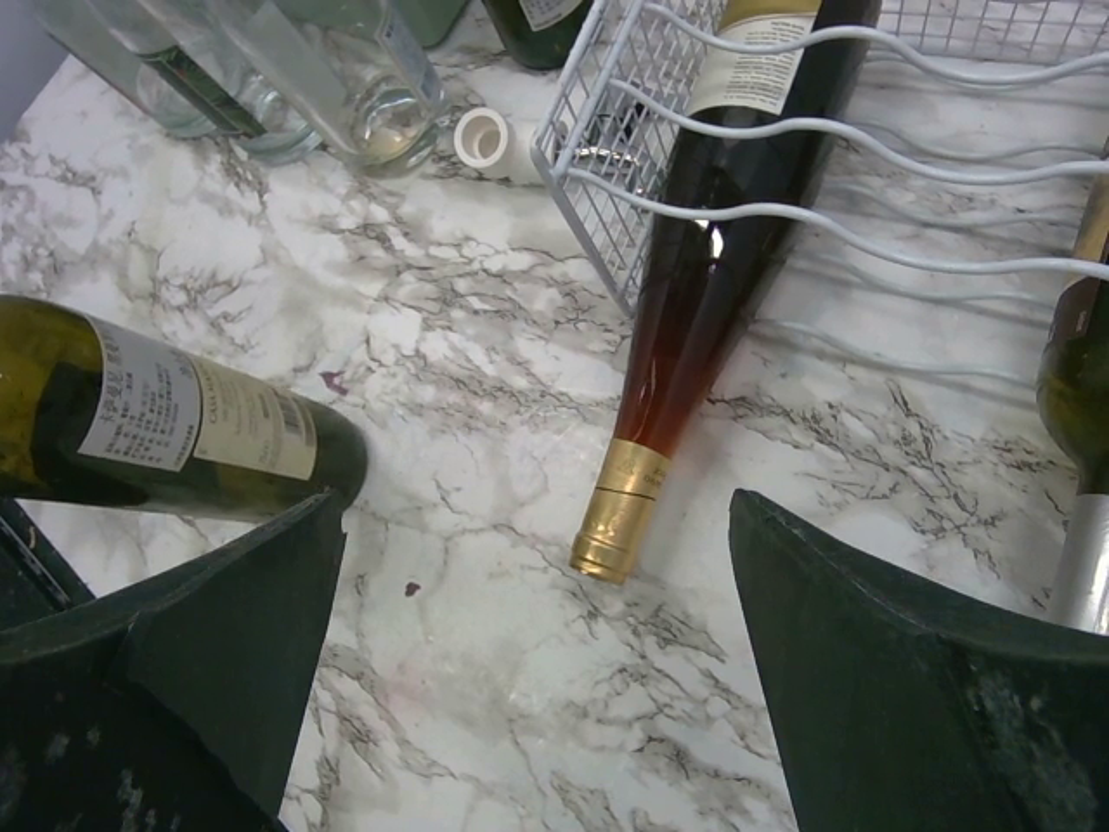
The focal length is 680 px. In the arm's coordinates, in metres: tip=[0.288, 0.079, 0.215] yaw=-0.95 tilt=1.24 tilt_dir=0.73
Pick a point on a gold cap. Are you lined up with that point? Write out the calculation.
Gold cap: at (633, 472)
Spot straight below the gripper: (677, 597)
Offset right in the image: about -0.008 m
Offset up in the image: about 0.050 m
Image right, in the arm's axes = (cos(yaw), sin(yaw)) = (cos(-0.95), sin(-0.95)) = (0.582, -0.813)
Image up, in the arm's axes = (-sin(yaw), cos(yaw)) = (0.813, 0.582)
Move = offset right * image right + offset up * image up = -0.008 * (0.582, -0.813) + 0.050 * (0.813, 0.582) = (0.036, 0.036) m
Target = tip + move = (0.288, 0.079) + (0.036, 0.036) = (0.324, 0.115) m
Length of the move = sqrt(0.036^2 + 0.036^2) = 0.051 m
Lined up (within 0.02 m)? 0.051 >= 0.02, so no
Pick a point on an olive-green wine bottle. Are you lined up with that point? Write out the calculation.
Olive-green wine bottle: at (538, 30)
Spot straight below the gripper: (677, 597)
Offset right in the image: about -0.054 m
Offset up in the image: about 0.341 m
Image right, in the arm's axes = (cos(yaw), sin(yaw)) = (cos(-0.95), sin(-0.95)) = (0.582, -0.813)
Image up, in the arm's axes = (-sin(yaw), cos(yaw)) = (0.813, 0.582)
Move = offset right * image right + offset up * image up = -0.054 * (0.582, -0.813) + 0.341 * (0.813, 0.582) = (0.246, 0.242) m
Target = tip + move = (0.288, 0.079) + (0.246, 0.242) = (0.534, 0.321) m
Length of the move = sqrt(0.246^2 + 0.242^2) = 0.345 m
Lined up (within 0.02 m)? 0.345 >= 0.02, so no
